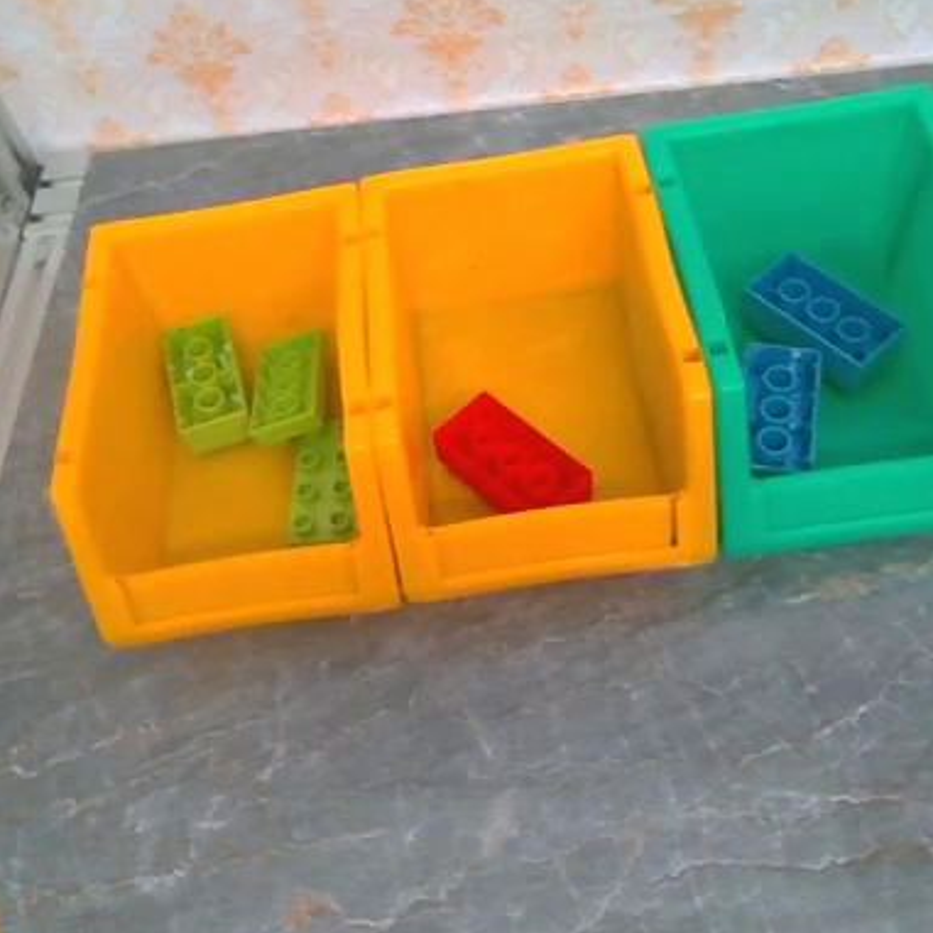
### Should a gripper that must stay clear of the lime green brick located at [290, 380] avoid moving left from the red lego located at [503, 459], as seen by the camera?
yes

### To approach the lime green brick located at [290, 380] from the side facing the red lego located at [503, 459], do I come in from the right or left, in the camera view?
right

